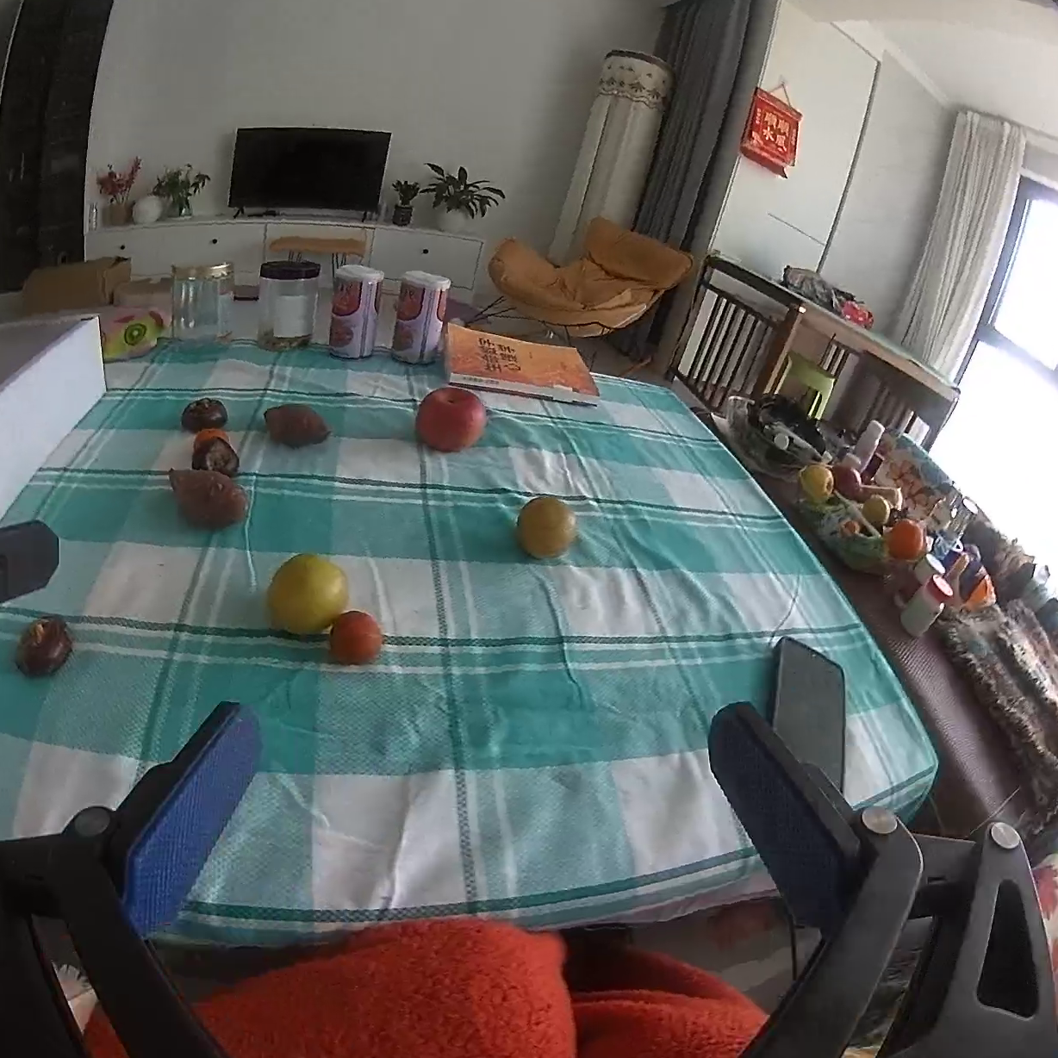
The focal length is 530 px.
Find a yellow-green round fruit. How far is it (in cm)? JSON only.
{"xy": [308, 592], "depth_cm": 30.6}
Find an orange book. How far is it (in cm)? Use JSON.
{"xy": [481, 358], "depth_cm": 67.5}
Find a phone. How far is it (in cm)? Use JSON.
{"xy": [806, 716], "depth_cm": 33.5}
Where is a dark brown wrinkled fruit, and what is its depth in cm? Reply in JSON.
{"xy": [208, 499], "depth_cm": 35.5}
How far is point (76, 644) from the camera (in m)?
0.267
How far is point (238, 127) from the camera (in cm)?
197.0
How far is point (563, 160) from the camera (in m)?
2.389
